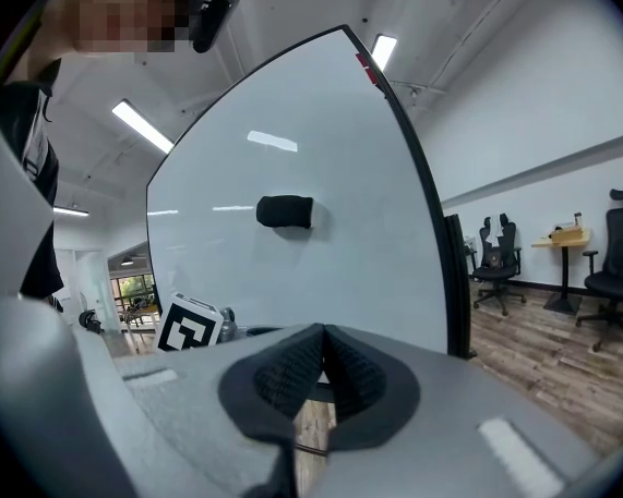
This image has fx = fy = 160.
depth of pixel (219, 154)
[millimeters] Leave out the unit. 410
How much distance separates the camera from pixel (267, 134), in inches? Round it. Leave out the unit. 13
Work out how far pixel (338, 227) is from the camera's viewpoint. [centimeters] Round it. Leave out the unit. 29
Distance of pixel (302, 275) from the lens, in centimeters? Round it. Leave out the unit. 32
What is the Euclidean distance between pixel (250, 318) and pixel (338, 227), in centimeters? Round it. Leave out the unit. 32
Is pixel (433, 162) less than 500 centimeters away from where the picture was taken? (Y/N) Y.
